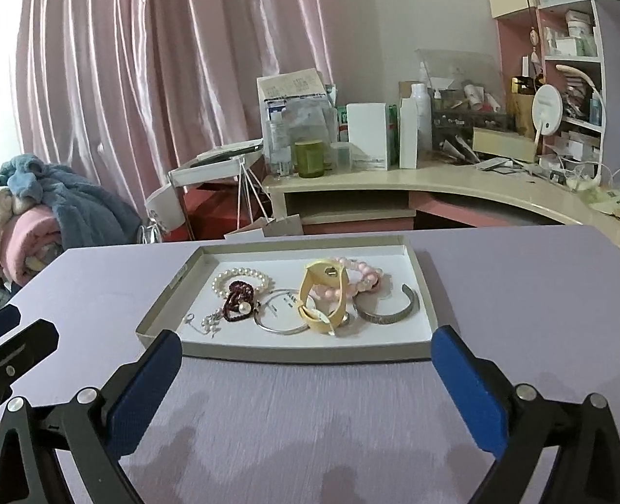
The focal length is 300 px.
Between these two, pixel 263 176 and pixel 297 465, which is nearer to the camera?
pixel 297 465

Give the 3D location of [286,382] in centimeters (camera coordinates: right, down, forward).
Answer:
(-2.0, 11.2, 24.2)

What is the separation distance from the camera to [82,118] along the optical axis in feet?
3.20

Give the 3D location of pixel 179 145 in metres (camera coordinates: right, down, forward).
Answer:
(-0.501, -0.405, 1.024)

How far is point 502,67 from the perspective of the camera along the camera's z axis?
849 mm

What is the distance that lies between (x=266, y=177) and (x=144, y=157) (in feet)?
2.07

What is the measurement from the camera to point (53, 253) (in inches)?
30.54

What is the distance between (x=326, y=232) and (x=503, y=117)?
0.80m

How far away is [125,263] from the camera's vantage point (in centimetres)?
47.2

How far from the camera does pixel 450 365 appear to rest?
91 millimetres

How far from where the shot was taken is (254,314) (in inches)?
12.59

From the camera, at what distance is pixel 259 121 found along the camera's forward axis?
1.02m

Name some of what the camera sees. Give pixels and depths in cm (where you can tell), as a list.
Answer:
- shallow grey cardboard tray (405, 353): 23.4 cm
- white pearl bracelet (223, 279)
- cluttered desk (477, 181): 67.0 cm
- yellow band (321, 297)
- open grey metal cuff (388, 312): 30.3 cm
- thin silver bangle (278, 317)

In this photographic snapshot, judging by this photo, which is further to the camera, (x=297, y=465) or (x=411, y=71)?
(x=411, y=71)

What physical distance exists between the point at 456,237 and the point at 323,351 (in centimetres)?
29.4

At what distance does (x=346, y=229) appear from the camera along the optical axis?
2.653 feet

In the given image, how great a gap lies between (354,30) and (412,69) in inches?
10.22

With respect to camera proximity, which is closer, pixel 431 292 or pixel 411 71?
pixel 431 292
